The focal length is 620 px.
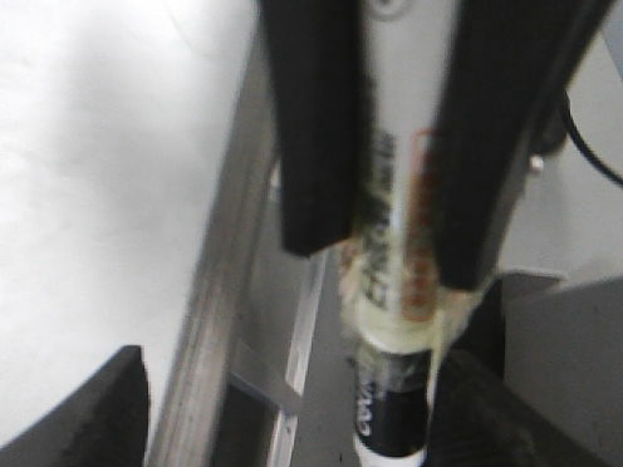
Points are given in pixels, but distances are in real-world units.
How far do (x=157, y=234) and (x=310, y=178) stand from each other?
0.127m

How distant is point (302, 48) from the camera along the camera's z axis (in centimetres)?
7.9

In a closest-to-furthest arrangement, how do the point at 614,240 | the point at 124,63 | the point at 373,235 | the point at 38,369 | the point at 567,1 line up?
the point at 567,1 → the point at 373,235 → the point at 38,369 → the point at 124,63 → the point at 614,240

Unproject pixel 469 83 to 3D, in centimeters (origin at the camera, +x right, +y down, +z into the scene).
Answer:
(1.8, -1.7, 7.2)

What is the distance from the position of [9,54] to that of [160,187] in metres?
0.060

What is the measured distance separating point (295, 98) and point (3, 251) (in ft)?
0.410

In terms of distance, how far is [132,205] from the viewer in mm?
199

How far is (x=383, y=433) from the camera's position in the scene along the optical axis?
122 mm

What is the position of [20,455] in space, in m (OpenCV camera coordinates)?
(-0.035, 0.027, 0.076)

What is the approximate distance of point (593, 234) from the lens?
1107 millimetres

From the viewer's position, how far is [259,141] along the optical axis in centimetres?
23.2

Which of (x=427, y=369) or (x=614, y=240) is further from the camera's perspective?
(x=614, y=240)

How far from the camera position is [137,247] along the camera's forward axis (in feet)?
0.651

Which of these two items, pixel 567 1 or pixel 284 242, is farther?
pixel 284 242

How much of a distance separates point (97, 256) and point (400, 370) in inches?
4.49

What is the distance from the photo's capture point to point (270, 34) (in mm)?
81

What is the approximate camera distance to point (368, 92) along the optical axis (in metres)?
0.080

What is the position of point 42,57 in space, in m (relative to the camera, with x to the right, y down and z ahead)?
(-0.082, -0.054, 0.186)

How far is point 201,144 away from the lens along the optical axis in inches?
8.66

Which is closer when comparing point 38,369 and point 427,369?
point 427,369

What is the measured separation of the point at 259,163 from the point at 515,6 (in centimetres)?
16.7

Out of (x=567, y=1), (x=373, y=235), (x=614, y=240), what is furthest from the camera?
(x=614, y=240)
